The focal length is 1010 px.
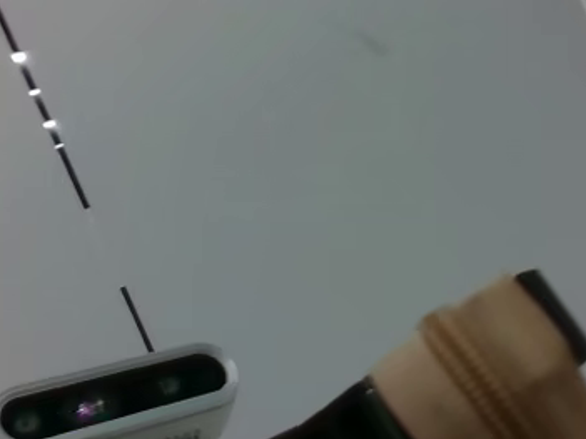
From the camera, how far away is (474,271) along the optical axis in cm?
79.3

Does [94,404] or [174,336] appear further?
[174,336]

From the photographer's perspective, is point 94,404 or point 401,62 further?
point 401,62

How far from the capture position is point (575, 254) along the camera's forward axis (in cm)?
80.4

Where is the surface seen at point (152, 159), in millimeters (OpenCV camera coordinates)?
(-106, -45, 767)

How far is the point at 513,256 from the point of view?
0.798 metres

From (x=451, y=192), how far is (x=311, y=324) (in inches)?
6.01

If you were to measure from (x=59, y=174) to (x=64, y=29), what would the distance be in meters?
0.110

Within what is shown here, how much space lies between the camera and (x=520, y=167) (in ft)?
2.640

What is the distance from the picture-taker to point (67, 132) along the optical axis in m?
0.760

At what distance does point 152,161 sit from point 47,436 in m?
0.518

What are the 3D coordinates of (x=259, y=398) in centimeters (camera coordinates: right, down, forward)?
(-2.5, 13.4, 76.5)

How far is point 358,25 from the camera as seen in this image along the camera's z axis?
79.9 cm

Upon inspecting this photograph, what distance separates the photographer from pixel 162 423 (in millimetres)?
275

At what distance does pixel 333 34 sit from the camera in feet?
2.609

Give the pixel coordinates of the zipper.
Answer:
(508,416)

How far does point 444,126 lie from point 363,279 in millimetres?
140
